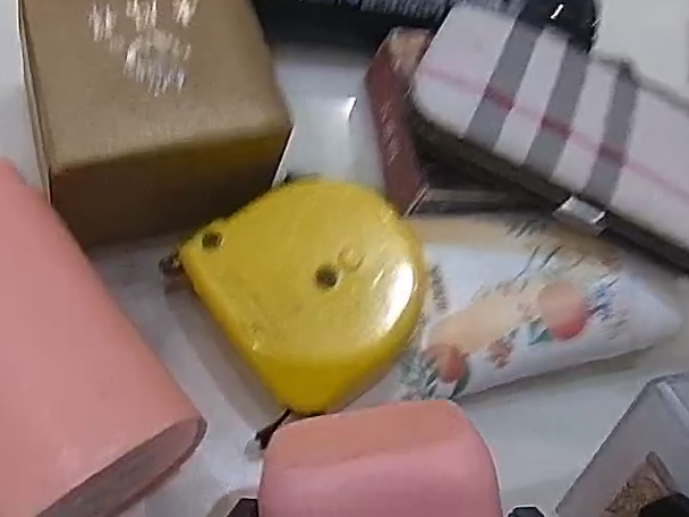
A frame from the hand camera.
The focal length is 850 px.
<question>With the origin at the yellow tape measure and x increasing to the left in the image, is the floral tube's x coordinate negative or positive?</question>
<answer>Negative.</answer>
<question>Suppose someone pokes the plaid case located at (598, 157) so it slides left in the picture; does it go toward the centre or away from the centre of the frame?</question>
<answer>Toward the centre.</answer>
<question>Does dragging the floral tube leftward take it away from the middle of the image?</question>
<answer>No.</answer>
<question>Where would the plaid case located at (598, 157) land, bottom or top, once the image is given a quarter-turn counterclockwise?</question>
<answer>Top.</answer>
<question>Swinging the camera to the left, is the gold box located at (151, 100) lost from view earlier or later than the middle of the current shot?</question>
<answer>Later.</answer>
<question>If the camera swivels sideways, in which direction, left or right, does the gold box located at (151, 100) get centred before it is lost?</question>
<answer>Left.</answer>
